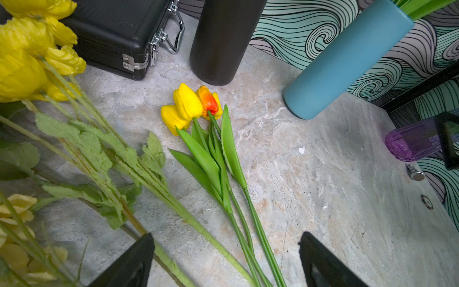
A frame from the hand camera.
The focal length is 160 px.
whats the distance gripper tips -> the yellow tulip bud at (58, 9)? 27.8 cm
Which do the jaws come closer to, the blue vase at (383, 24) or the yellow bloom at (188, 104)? the yellow bloom
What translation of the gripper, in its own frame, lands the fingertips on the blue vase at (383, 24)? right: 24.3 cm, up: 13.4 cm and forward: 24.0 cm
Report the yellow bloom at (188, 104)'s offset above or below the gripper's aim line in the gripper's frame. up: 3.9 cm
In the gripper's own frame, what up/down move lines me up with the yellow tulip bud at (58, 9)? up: 13.4 cm
